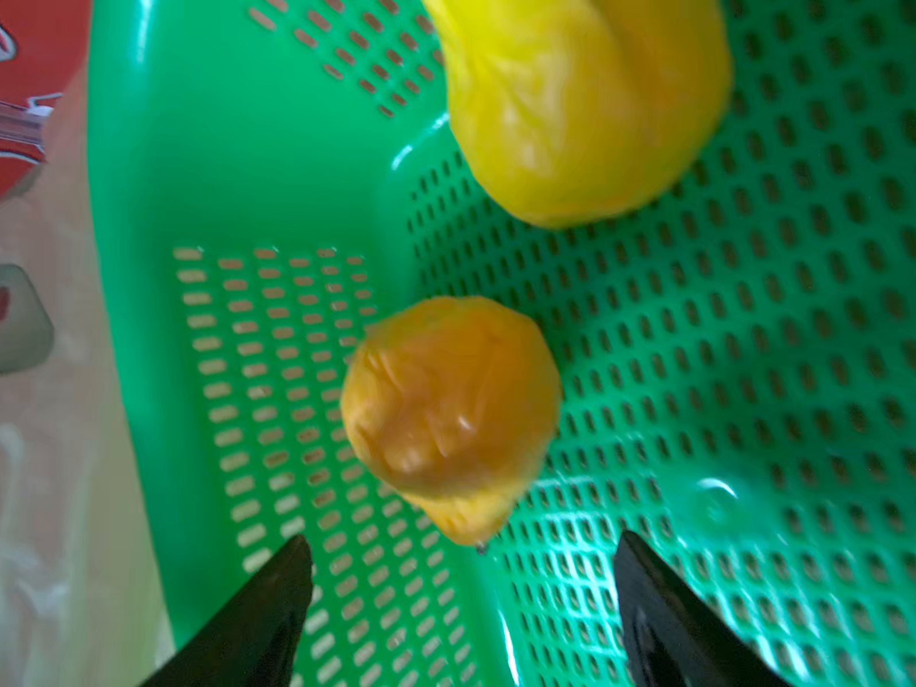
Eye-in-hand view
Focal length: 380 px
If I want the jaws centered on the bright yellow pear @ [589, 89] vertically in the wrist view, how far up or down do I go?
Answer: 3.7 inches up.
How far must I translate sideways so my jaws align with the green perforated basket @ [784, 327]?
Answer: 3.4 inches right.
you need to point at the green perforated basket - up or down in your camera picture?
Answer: Up.
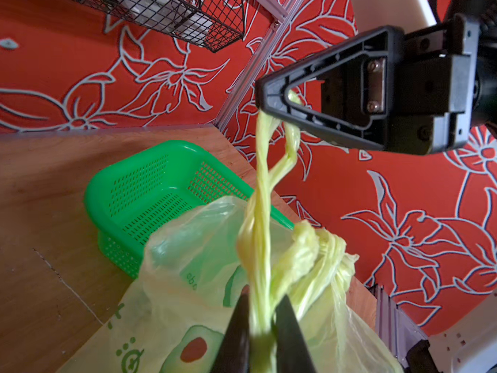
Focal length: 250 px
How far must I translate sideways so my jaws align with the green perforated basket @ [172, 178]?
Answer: 7.4 inches left.
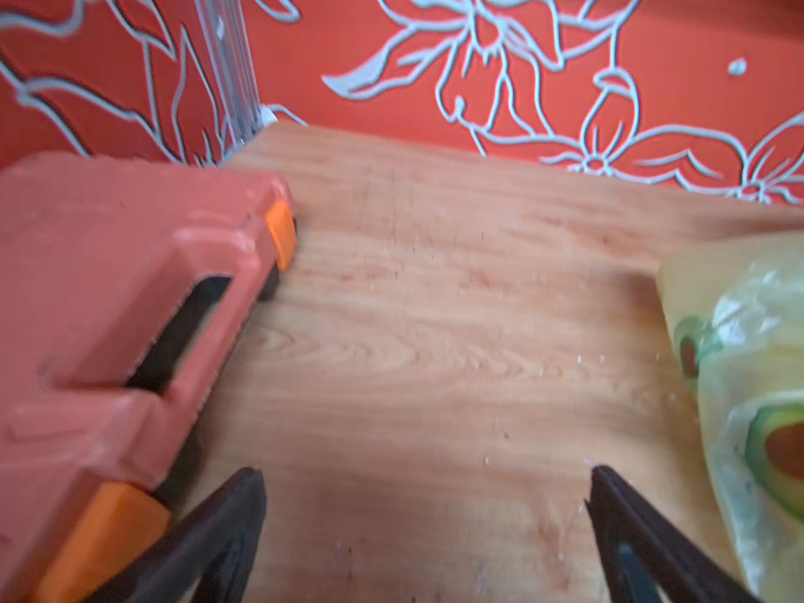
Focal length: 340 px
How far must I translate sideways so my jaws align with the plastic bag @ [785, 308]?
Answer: 7.4 inches right.
